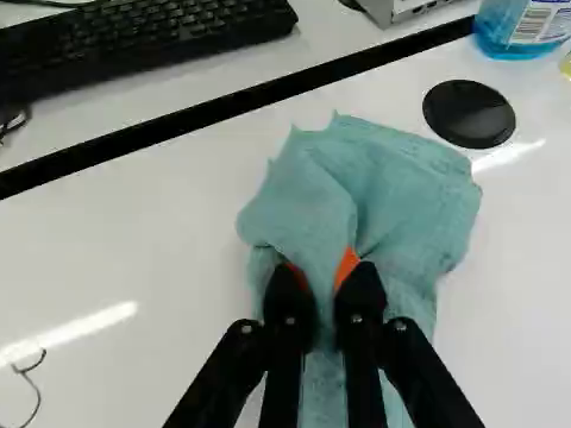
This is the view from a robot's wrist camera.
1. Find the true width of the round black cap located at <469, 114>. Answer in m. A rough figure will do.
around 0.09 metres
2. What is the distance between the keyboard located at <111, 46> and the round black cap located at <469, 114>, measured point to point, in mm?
around 365 millimetres
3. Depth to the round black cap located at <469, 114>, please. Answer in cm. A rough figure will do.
around 28 centimetres
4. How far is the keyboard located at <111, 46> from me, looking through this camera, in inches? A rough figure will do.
around 11 inches
